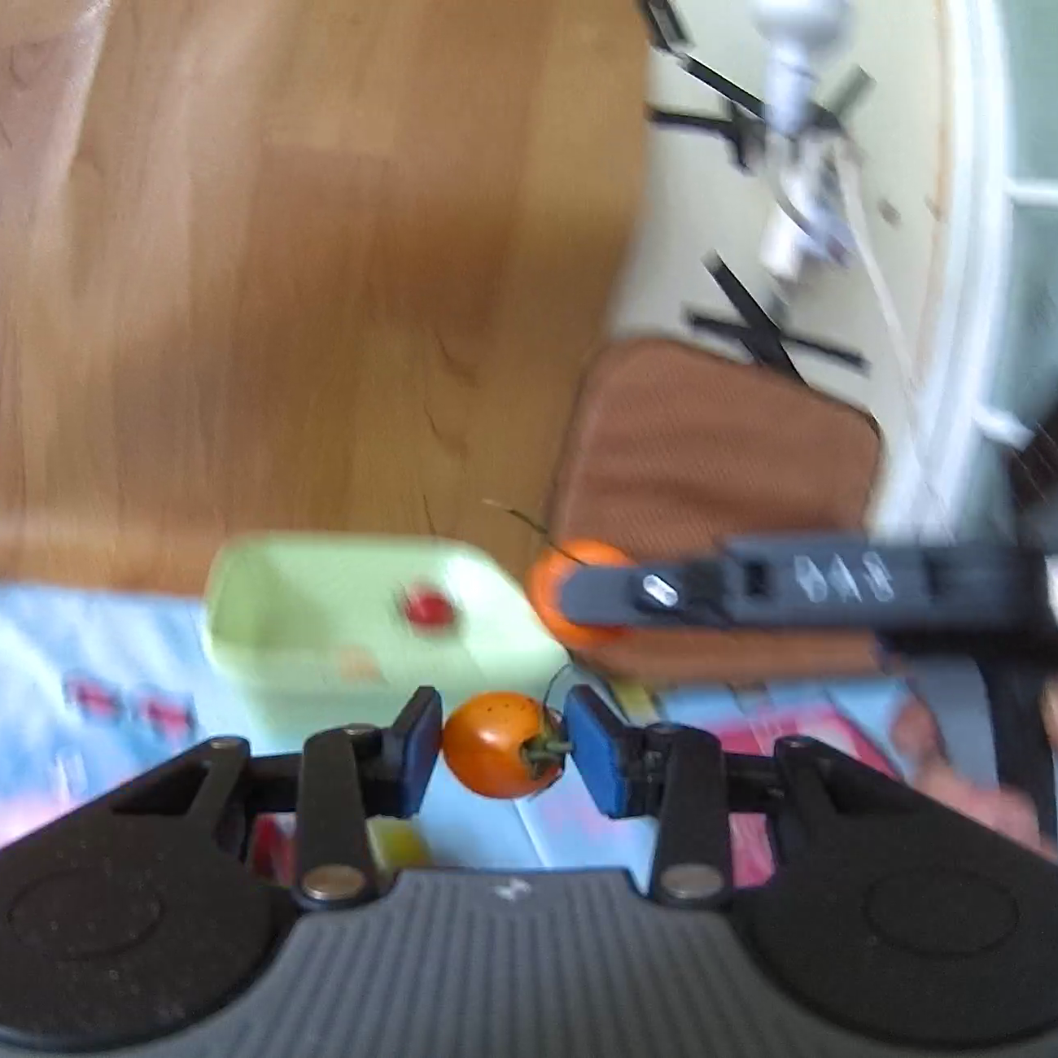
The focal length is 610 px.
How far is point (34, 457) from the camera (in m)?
0.349
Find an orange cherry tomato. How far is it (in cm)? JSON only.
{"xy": [490, 732], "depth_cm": 13.4}
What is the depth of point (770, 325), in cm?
48.1
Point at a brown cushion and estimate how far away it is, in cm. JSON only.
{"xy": [689, 449], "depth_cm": 48.5}
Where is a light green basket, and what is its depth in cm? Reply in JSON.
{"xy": [304, 626], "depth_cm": 37.4}
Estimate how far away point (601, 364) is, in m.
0.448
